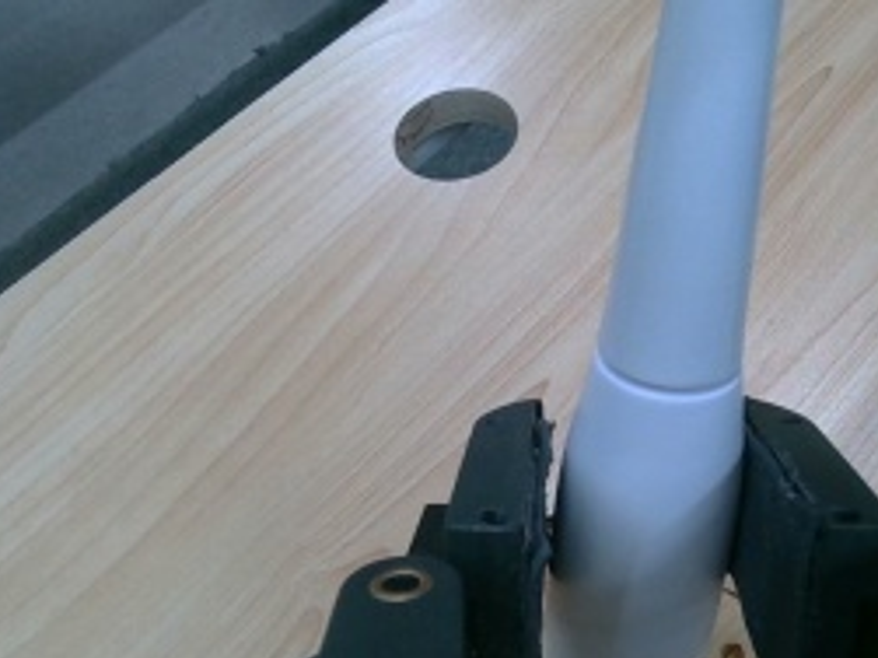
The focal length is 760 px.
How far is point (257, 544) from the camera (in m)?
0.228
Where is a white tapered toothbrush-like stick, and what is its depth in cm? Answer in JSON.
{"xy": [652, 470], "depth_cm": 8.8}
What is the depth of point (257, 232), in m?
0.284
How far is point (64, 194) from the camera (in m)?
1.140
